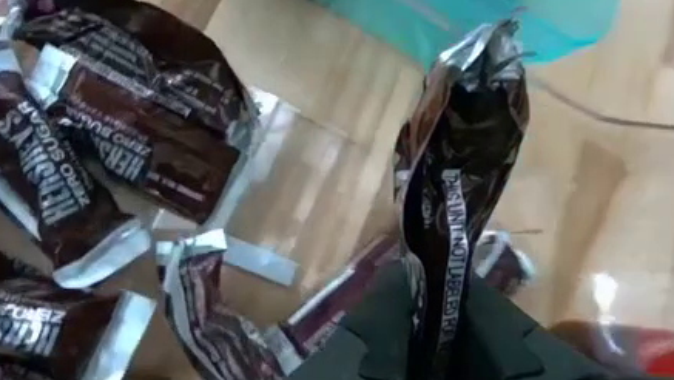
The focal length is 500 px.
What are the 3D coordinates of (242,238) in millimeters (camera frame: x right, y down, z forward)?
(-35, 18, 189)

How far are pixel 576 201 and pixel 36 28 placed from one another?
237mm

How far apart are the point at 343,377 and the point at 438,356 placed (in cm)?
2.6

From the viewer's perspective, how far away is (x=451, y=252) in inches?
3.04

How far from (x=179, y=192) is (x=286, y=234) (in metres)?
0.044

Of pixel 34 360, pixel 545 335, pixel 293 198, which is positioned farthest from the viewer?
pixel 293 198

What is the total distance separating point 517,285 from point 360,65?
121 millimetres

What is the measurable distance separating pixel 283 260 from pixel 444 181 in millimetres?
121

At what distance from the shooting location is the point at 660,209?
26.4cm

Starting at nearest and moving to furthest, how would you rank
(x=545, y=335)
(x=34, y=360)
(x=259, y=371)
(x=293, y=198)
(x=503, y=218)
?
(x=545, y=335)
(x=34, y=360)
(x=259, y=371)
(x=293, y=198)
(x=503, y=218)

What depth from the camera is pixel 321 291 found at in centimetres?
19.2

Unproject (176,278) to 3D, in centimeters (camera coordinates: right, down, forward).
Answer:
(-5.1, 2.9, 16.5)

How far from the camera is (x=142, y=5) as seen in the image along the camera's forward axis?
0.172 metres

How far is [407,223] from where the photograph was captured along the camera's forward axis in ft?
0.268

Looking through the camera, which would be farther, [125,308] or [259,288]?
[259,288]

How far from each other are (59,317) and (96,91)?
0.229 ft

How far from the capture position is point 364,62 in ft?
0.712

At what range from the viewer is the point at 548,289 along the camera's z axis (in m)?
0.233

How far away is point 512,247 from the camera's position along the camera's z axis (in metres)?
0.224

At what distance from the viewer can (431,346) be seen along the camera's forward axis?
80 millimetres

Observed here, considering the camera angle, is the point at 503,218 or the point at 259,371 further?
the point at 503,218

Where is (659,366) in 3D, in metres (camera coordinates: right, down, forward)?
(0.102, 0.056, 0.148)
